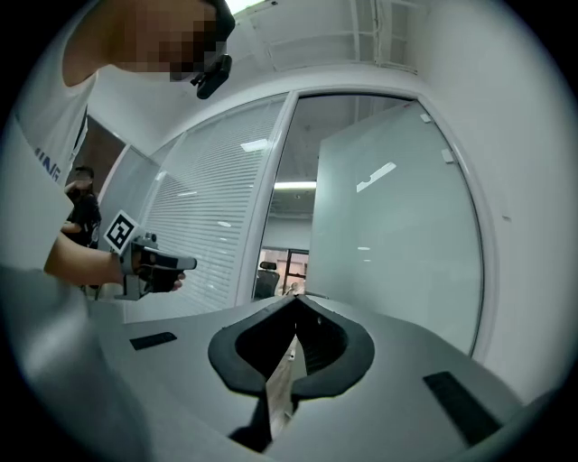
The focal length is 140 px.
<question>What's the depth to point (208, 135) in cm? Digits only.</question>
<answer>80.1</answer>
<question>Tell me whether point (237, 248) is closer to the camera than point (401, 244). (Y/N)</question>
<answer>N</answer>
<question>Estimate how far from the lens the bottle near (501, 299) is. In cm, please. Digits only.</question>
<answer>bottle not found</answer>
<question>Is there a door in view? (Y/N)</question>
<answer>Y</answer>
